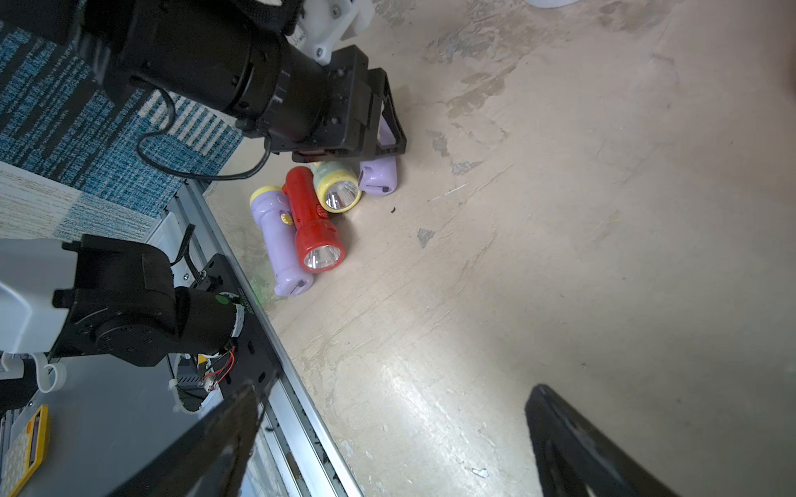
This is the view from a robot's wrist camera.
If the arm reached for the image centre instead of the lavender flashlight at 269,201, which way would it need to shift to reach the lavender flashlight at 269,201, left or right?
Left
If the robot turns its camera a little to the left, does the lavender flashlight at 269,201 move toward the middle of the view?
Yes
